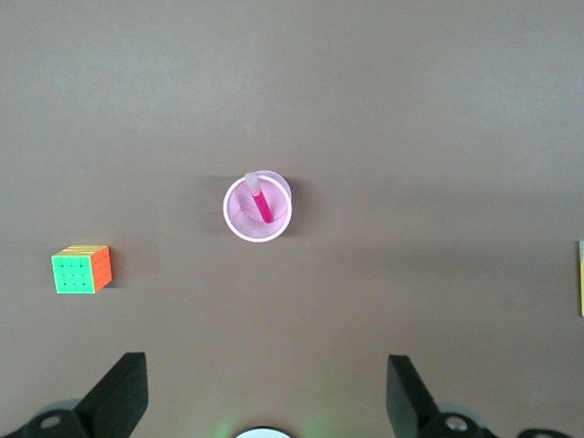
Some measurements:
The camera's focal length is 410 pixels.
The scene depth at the spot at (99, 44) is 59.2 cm.
The distance from the camera to the pink cup near (259, 207) is 57.0 cm.
Comparing how far the spot at (42, 239) and the spot at (401, 376) are from the camera, the nearer is the spot at (401, 376).
